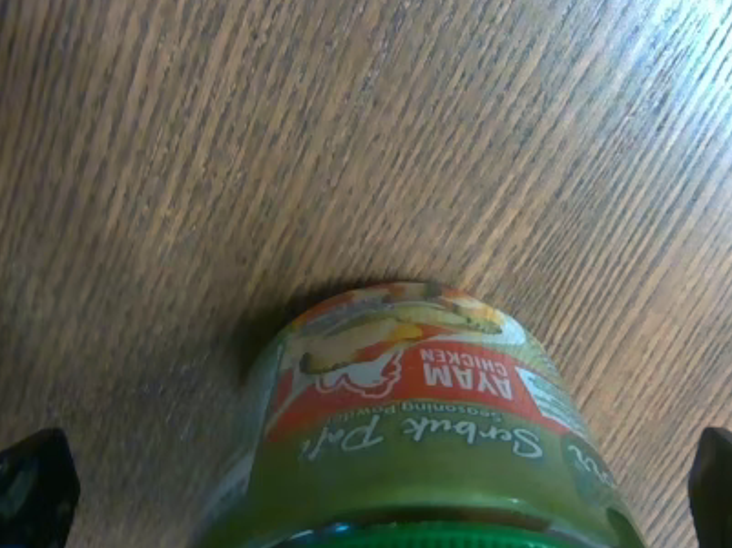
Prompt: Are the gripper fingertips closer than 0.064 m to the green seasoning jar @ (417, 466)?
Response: yes

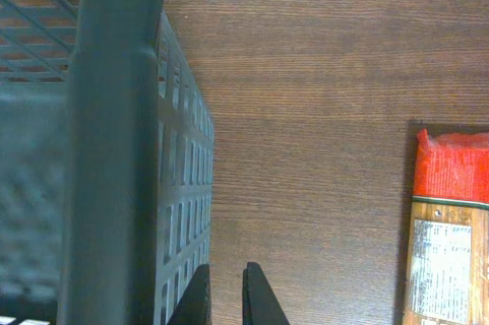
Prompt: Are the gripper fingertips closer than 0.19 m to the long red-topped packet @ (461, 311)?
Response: no

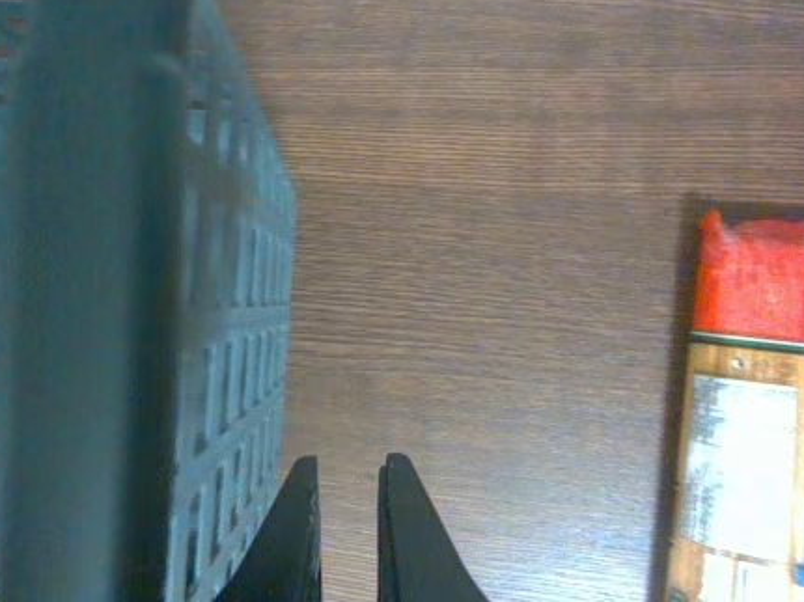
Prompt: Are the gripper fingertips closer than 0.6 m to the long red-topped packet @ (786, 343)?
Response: yes

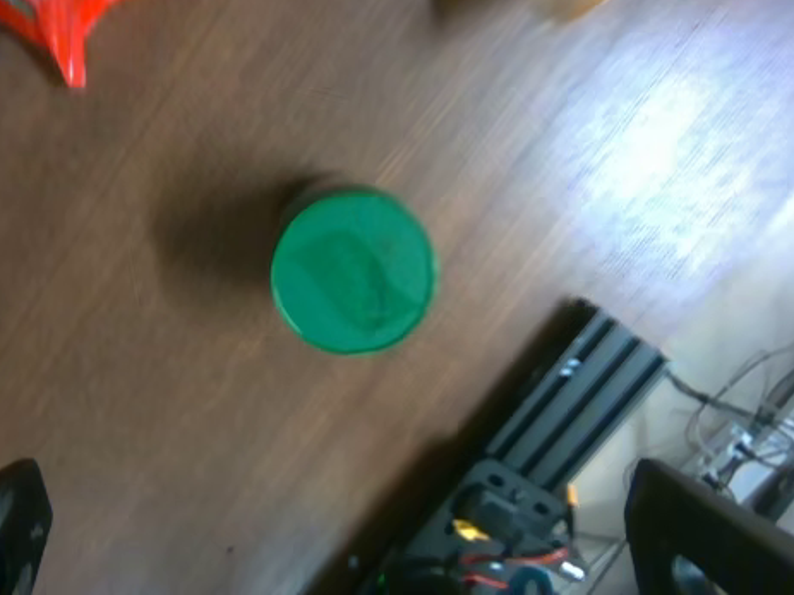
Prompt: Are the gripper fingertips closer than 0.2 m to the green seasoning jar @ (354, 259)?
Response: yes

